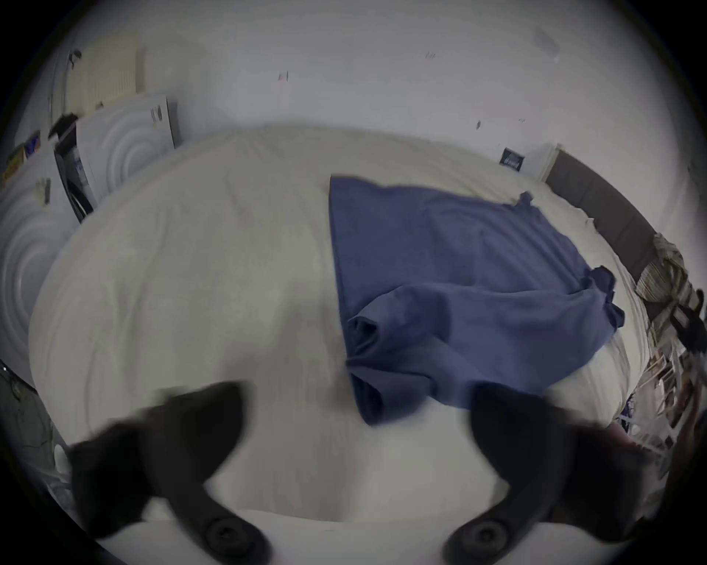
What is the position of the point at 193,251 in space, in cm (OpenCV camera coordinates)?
(-18.4, -3.6, 19.4)

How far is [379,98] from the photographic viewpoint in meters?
0.707

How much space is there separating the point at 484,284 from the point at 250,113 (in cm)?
115.3

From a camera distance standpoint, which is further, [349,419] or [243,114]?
[243,114]

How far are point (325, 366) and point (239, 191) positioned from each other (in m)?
0.291

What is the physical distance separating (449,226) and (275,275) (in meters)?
0.232

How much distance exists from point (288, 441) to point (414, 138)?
3.347 ft

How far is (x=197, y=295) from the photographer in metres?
0.163

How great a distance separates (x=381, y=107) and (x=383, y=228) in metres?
0.897

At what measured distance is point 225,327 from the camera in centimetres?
15.0

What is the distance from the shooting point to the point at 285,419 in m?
0.118

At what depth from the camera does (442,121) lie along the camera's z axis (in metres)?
0.772

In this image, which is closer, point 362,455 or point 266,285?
point 362,455

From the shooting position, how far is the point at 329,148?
45.3 cm

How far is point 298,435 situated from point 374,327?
0.092 metres

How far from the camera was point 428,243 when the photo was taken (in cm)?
24.3

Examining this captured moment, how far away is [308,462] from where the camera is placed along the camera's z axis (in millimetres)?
102

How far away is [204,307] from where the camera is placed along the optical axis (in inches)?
6.20

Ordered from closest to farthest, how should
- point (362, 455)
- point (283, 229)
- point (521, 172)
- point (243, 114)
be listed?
1. point (362, 455)
2. point (283, 229)
3. point (243, 114)
4. point (521, 172)

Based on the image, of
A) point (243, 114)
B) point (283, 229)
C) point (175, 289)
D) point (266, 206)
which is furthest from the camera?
point (243, 114)

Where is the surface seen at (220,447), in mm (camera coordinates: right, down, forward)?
(-50, 61, 51)

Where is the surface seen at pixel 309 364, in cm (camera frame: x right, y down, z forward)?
(-3.3, 6.0, 14.5)

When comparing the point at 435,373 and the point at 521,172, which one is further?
the point at 521,172
